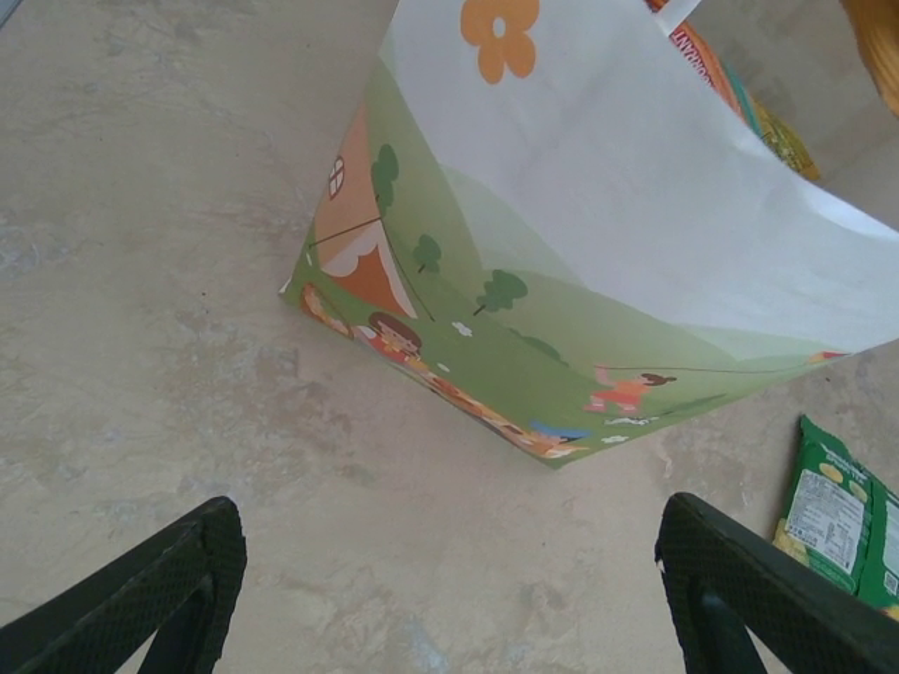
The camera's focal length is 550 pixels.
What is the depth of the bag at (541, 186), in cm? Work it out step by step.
Actual size ≈ 16.5 cm
Endpoints: (370, 78), (820, 363)
Apparent size = √((820 − 370)² + (363 − 78)²) = 533 px
Distance = focal length × actual size / apparent size = 550 × 16.5 / 533 = 17.0 cm
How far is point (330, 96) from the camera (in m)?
0.407
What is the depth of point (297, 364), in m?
0.323
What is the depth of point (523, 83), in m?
0.139
